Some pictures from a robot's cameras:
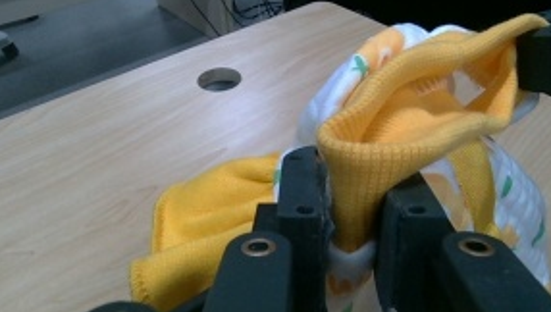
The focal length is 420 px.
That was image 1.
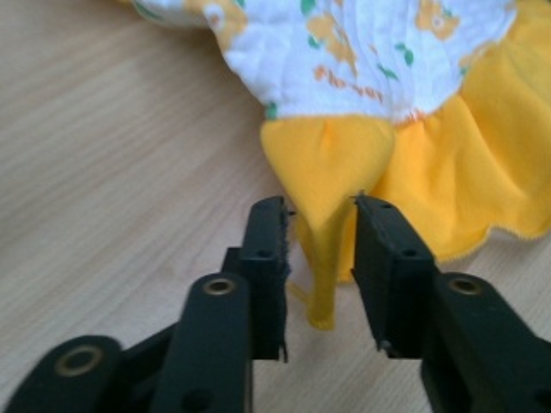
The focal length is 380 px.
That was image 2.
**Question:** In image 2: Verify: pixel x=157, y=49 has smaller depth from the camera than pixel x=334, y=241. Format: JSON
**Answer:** {"result": false}

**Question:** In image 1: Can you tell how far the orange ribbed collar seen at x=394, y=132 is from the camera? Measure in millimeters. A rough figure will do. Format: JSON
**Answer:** {"result_mm": 93}

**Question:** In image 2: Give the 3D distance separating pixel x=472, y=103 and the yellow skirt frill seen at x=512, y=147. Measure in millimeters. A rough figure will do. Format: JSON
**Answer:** {"result_mm": 27}

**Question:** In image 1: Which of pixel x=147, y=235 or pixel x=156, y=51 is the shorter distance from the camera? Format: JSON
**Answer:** {"result": "pixel x=147, y=235"}

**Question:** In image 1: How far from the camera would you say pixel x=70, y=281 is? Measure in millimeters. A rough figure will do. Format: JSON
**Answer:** {"result_mm": 293}

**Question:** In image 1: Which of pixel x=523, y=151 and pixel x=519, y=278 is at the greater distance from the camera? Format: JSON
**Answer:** {"result": "pixel x=523, y=151"}

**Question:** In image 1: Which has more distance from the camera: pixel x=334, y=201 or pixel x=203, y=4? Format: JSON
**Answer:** {"result": "pixel x=203, y=4"}

